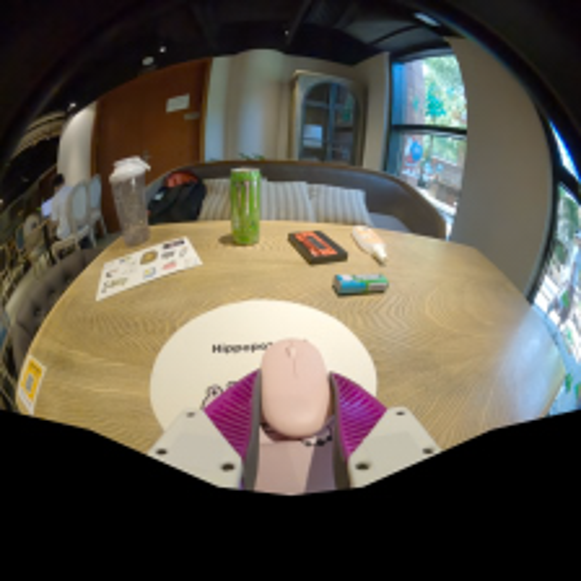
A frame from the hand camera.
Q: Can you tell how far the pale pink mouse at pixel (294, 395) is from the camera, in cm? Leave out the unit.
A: 13.3
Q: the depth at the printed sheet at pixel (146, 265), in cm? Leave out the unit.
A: 37.1
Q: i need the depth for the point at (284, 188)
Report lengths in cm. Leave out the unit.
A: 121.6
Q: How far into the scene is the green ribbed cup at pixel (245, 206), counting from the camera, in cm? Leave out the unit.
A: 40.2
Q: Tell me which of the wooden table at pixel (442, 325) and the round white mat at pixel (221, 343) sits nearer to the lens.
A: round white mat
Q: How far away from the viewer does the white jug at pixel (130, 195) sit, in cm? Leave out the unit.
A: 37.5
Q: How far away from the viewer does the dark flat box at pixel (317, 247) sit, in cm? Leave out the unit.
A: 42.0
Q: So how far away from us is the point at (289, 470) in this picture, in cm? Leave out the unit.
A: 12.3
